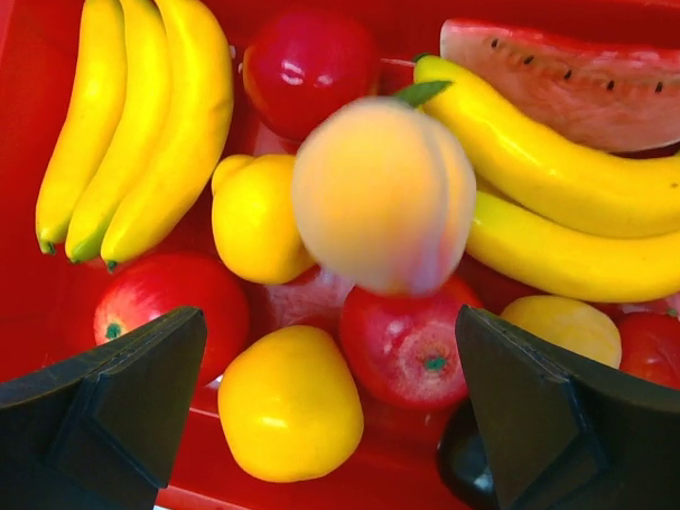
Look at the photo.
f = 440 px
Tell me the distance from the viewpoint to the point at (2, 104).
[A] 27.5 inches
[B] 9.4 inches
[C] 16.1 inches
B

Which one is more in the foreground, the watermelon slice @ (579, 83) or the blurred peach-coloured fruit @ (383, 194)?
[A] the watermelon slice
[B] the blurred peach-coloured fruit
B

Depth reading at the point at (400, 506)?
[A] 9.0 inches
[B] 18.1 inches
A

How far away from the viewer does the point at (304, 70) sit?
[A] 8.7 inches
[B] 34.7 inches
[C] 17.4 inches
A

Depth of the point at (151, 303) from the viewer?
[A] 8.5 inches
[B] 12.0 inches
A

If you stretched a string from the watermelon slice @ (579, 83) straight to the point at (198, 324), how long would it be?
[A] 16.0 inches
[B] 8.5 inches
B

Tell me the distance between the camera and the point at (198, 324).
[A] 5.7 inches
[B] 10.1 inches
A

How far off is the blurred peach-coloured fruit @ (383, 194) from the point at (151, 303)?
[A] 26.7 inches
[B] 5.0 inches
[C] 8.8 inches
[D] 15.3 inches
B

